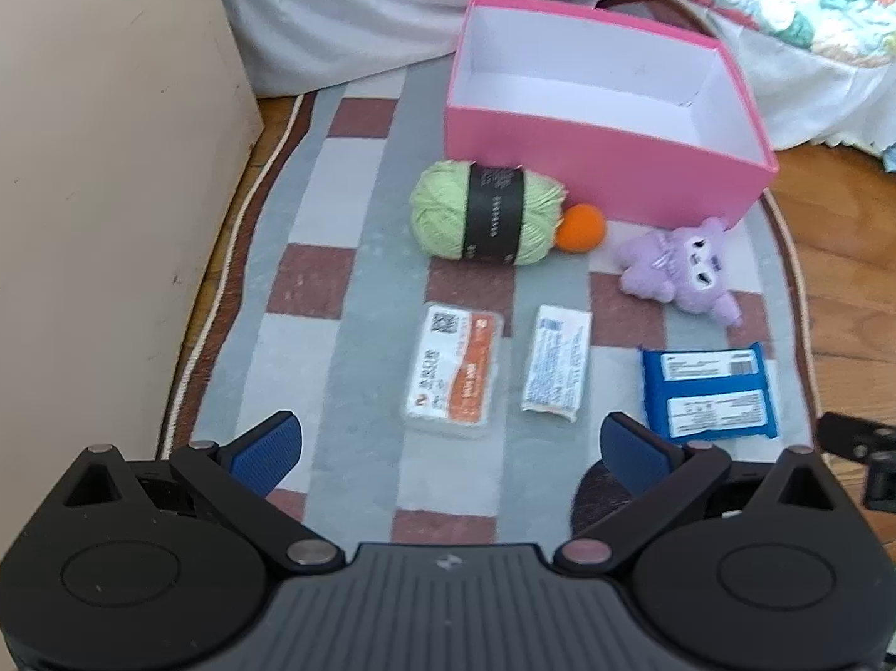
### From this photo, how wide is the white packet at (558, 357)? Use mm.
About 42 mm.

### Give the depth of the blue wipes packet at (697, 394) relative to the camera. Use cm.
31.7 cm or so.

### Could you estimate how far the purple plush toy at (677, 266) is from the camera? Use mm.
That's 352 mm.

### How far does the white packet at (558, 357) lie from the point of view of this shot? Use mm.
Estimated at 329 mm.

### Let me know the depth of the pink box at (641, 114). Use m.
About 0.475 m from the camera.

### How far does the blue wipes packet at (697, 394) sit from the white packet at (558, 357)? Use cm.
They're about 11.7 cm apart.

